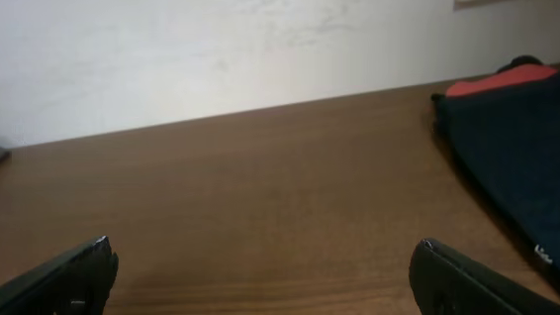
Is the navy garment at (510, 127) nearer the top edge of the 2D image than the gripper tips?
yes
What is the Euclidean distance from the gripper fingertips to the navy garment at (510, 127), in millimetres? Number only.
426
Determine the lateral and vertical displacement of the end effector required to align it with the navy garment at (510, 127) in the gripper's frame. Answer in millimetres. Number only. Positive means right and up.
[302, -82]
